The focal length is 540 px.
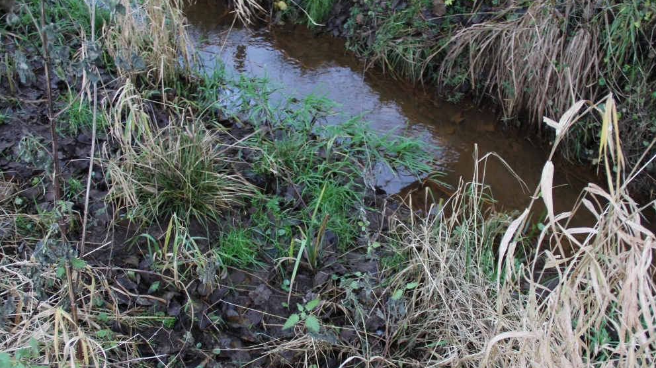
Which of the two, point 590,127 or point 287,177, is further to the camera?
point 590,127

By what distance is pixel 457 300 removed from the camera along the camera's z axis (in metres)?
2.45

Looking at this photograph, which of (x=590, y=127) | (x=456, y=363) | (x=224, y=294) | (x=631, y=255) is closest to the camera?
(x=631, y=255)

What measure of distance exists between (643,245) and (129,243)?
2158 mm

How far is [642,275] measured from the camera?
1270 millimetres

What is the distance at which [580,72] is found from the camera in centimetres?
370

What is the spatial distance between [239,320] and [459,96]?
2.70m

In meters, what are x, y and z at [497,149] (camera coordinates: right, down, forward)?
(1.24, -0.25, 3.94)

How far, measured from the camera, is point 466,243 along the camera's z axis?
2622 mm

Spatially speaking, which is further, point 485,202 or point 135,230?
point 485,202

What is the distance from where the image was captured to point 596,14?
3.64 m

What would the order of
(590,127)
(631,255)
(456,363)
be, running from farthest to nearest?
(590,127), (456,363), (631,255)

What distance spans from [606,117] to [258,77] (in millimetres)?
3247

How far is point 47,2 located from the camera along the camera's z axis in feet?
14.2

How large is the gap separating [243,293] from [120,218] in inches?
29.1

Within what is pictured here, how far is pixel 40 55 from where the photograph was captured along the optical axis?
6.42 ft

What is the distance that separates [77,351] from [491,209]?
2429mm

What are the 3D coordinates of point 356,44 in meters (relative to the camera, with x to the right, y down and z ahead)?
(0.25, -1.25, 4.80)

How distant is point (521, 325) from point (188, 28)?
13.1ft

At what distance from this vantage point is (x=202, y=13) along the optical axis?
204 inches

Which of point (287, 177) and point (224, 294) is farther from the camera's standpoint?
point (287, 177)

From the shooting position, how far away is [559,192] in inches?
143

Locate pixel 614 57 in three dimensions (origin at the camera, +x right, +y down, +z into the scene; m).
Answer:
(1.89, -0.83, 3.56)
